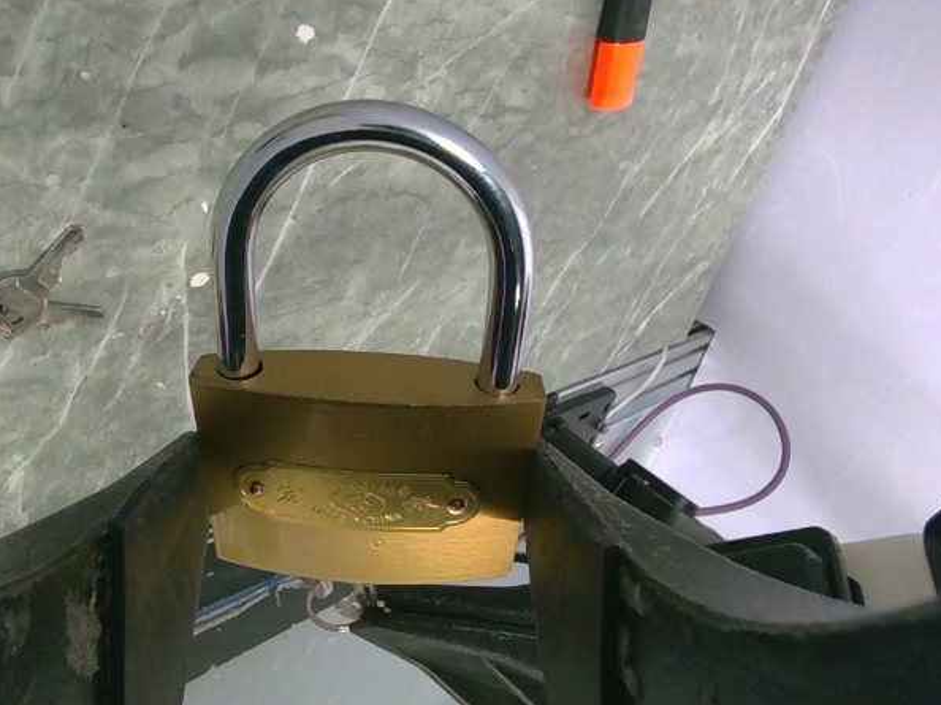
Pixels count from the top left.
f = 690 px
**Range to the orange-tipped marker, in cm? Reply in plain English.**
The distance from the camera to the orange-tipped marker is 32.6 cm.

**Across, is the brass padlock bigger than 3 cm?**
yes

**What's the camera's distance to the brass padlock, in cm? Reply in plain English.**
Along the camera's viewing axis, the brass padlock is 12.7 cm out.

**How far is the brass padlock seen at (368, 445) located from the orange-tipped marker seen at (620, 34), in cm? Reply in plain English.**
A string stretched from the brass padlock seen at (368, 445) to the orange-tipped marker seen at (620, 34) would measure 28.7 cm.

